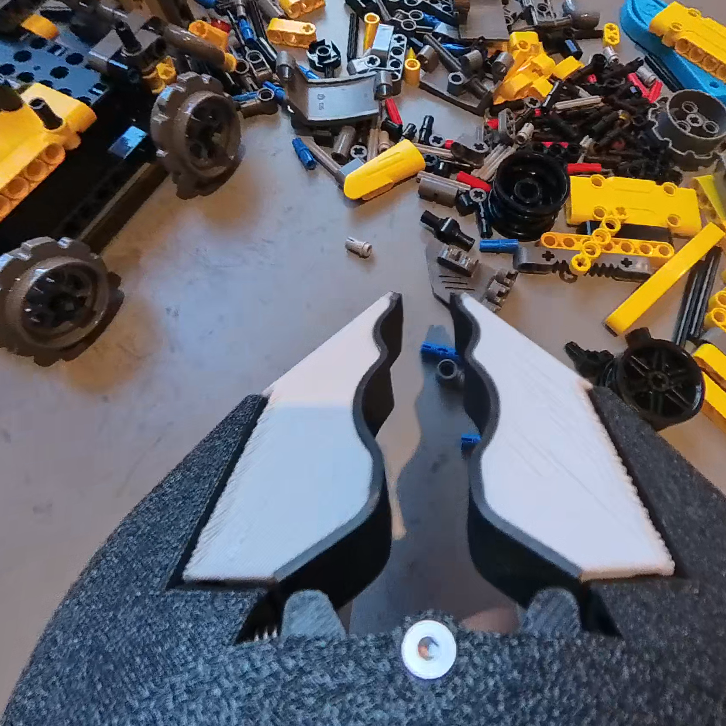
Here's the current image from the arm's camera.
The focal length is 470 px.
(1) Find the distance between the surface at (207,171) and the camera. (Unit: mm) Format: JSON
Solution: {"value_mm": 198}
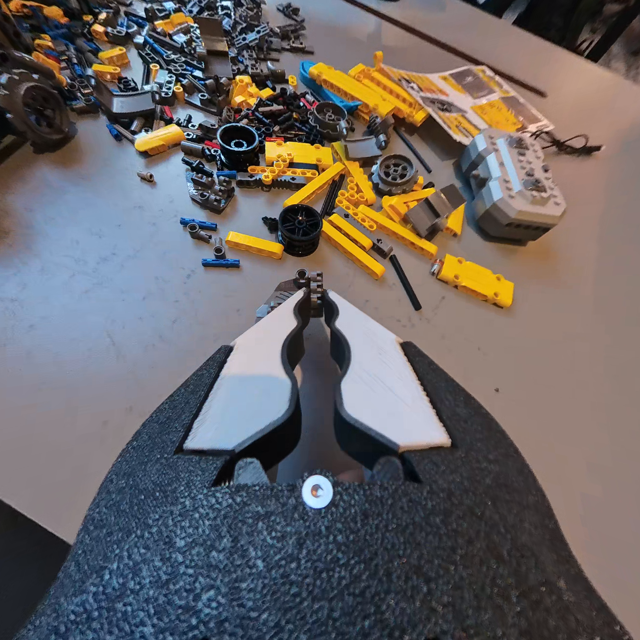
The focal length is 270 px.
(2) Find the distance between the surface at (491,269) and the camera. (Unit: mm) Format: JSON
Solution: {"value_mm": 221}
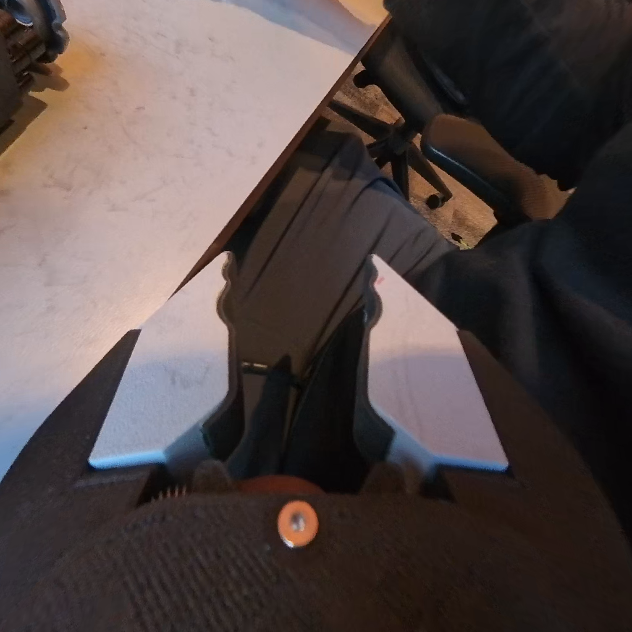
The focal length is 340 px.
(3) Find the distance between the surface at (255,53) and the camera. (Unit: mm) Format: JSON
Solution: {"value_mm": 177}
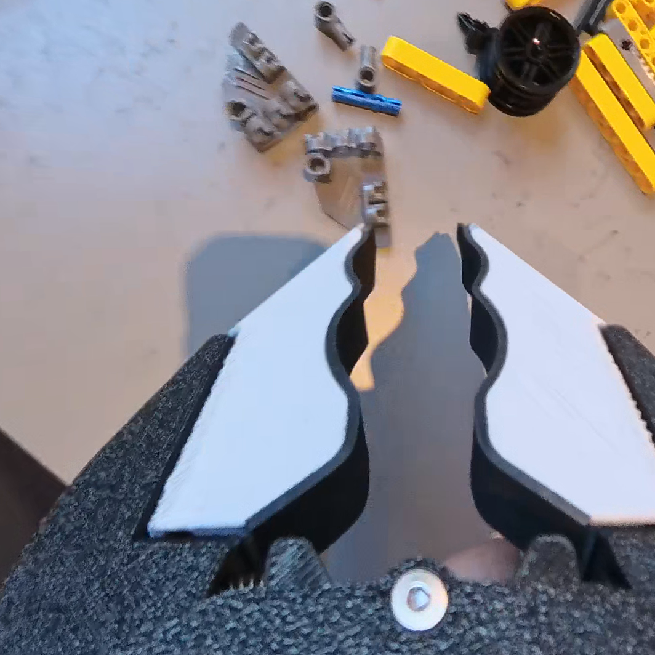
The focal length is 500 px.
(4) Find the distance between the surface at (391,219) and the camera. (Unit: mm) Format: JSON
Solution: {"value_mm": 169}
